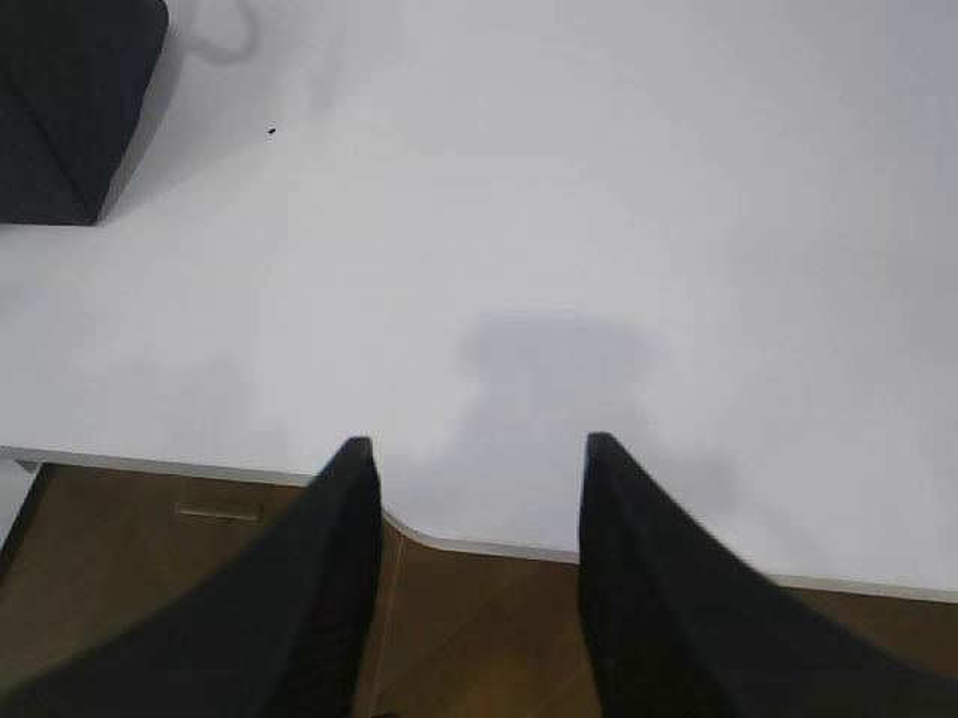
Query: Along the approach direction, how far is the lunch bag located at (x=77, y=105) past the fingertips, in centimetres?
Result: around 35.3 cm
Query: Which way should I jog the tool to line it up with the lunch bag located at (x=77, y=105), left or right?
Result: left
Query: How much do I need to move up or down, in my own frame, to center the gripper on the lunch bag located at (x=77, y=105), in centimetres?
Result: up 1.5 cm
